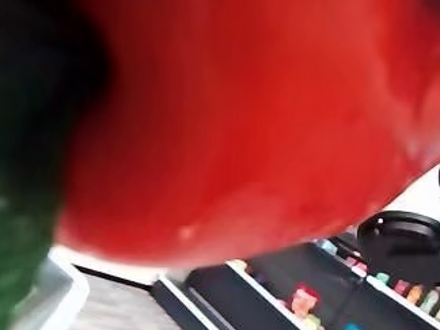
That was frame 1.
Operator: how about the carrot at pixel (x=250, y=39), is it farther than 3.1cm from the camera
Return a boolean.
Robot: true
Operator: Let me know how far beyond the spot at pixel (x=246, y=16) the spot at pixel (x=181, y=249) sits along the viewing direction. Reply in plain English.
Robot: Around 2.1cm deeper.
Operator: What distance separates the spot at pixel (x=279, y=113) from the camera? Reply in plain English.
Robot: I'd say 7.3cm.
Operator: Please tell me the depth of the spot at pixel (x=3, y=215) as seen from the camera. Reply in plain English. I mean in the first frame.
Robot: Somewhere near 6.7cm.
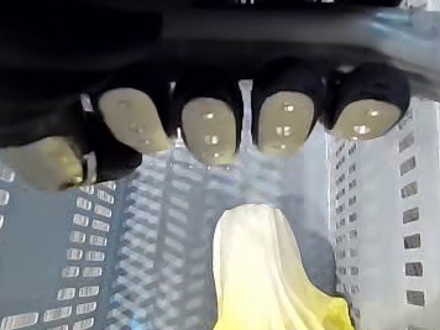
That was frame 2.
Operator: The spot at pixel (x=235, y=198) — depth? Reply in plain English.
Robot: About 36.4cm.
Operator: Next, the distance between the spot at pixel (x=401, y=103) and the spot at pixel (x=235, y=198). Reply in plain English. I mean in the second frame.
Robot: Looks like 29.1cm.
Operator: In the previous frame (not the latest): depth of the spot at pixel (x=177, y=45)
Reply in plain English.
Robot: The spot at pixel (x=177, y=45) sits about 7.3cm away.
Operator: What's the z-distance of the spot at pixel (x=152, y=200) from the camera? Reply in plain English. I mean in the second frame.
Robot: Its depth is about 36.9cm.
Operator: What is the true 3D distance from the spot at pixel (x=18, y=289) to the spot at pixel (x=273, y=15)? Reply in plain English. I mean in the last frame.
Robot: Roughly 22.7cm in a straight line.
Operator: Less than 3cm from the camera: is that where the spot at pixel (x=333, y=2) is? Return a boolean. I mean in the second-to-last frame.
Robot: false
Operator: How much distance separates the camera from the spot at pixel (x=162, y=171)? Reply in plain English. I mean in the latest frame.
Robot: Somewhere near 39.2cm.
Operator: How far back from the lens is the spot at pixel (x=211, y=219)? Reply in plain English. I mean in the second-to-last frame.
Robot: Around 8.5cm.
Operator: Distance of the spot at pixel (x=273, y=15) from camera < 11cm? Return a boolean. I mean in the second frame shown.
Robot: true
